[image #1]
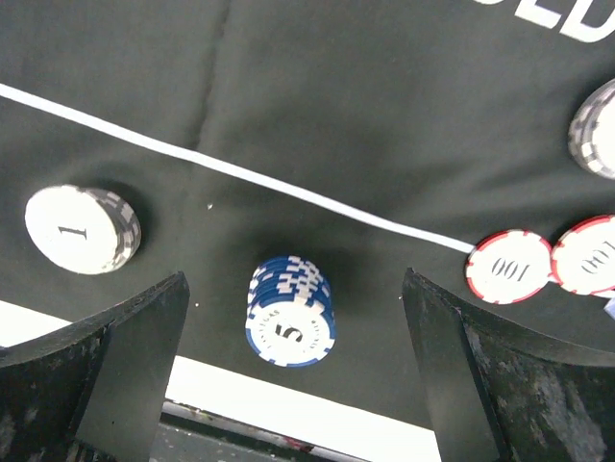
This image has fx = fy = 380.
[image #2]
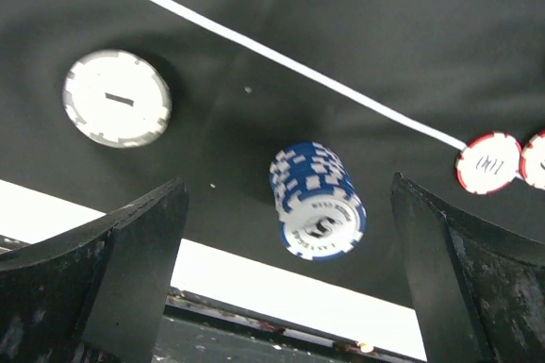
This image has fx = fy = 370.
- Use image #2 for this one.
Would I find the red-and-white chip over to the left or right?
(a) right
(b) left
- (a)
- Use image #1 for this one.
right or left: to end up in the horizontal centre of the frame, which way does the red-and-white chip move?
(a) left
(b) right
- (a)
